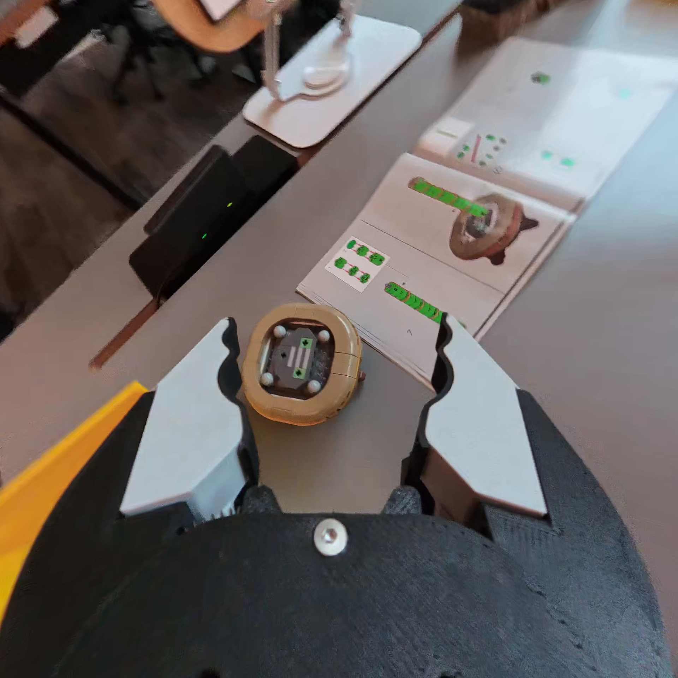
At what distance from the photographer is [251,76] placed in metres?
1.68

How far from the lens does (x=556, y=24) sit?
1.057 ft

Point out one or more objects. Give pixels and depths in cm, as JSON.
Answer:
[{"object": "grey table", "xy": [587, 348], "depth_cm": 21.7}]

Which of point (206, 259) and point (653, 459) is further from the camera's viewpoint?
point (206, 259)

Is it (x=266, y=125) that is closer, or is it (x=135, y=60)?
(x=266, y=125)

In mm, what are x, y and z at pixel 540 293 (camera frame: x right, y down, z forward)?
(169, -38, 239)

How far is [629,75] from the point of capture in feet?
0.91

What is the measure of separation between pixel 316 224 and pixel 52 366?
1.276 feet

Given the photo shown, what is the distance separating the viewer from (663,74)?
0.879 ft

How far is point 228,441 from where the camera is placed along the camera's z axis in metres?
0.07

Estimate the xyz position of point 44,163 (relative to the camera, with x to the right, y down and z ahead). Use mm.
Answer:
(-2198, -1310, 2122)

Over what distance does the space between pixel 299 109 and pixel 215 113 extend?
1820 mm

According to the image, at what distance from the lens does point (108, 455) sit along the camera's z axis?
68 millimetres

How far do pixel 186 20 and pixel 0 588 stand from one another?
18.62 inches

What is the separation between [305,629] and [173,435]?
52mm

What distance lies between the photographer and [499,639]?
0.130 feet

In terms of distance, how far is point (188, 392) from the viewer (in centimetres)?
8.6

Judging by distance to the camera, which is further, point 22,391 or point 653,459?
point 22,391
